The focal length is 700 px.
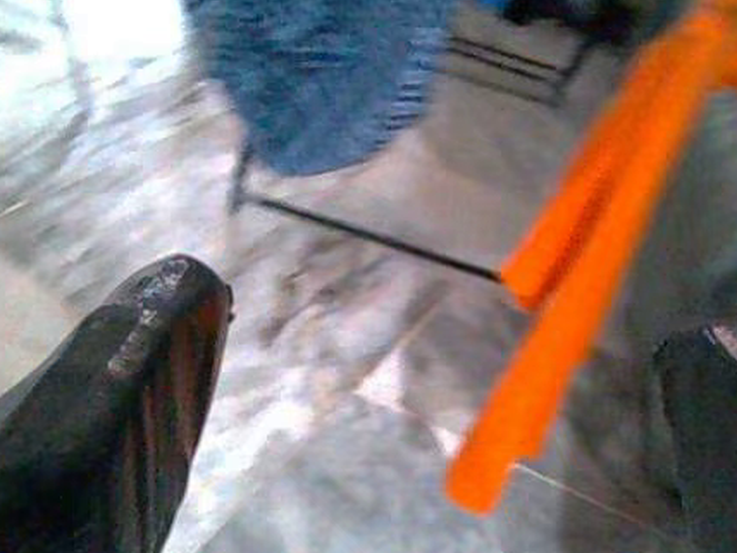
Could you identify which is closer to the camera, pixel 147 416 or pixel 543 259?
pixel 147 416

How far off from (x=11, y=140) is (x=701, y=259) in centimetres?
108.7

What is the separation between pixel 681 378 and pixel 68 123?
1323 mm

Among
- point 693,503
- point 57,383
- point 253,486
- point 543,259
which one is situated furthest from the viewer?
point 253,486

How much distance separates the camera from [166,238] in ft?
3.638

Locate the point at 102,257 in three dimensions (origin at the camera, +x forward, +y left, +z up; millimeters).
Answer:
(1055, 395, 26)

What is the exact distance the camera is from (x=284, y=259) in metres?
1.127

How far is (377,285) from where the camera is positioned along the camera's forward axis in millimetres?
1128

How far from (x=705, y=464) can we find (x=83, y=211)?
114.7 centimetres

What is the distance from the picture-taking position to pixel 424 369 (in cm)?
102.9

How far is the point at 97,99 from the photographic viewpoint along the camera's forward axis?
1.322 meters

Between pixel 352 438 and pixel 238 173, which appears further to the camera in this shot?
pixel 238 173

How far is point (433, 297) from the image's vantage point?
113.4 cm

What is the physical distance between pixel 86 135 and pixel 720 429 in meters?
1.304

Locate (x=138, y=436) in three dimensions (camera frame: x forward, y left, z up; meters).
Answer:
(0.069, 0.023, -0.016)

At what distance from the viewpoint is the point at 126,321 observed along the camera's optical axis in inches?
3.01

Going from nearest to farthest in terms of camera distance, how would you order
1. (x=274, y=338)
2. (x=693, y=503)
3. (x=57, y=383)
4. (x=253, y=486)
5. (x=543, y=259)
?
(x=57, y=383) → (x=693, y=503) → (x=543, y=259) → (x=253, y=486) → (x=274, y=338)

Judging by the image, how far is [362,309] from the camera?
1.086m

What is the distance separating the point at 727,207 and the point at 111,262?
0.854 metres

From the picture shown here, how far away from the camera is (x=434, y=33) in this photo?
506 millimetres

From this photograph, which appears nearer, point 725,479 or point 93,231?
point 725,479

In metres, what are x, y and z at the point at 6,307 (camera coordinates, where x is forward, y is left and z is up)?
(0.964, 0.493, -0.044)
